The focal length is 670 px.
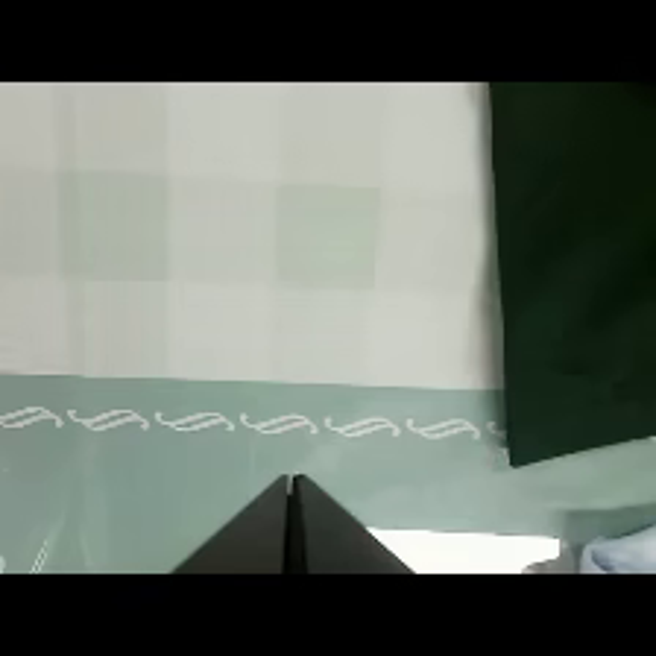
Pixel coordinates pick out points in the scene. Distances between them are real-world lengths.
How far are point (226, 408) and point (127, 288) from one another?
0.220 feet

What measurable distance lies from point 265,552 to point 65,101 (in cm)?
18.1

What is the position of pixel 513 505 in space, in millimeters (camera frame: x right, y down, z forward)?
(110, 68, 323)

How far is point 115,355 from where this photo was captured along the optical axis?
279mm

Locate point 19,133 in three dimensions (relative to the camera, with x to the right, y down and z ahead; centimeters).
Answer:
(-9.6, -8.3, 24.2)

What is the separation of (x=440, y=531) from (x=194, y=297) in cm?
16.6

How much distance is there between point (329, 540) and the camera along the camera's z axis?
0.147 metres

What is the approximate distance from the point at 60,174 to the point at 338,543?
0.178m

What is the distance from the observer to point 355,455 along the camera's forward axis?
1.008 feet

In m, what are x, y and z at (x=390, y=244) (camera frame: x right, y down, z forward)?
(0.042, -0.048, 0.268)

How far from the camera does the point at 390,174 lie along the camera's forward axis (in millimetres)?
258

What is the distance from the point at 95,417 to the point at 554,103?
0.221 meters

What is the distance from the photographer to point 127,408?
289 mm

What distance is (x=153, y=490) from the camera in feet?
1.009

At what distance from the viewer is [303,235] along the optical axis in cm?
26.4

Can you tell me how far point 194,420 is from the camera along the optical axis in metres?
0.294

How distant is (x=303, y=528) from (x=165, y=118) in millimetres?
160

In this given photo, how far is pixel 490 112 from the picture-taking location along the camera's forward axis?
252 millimetres
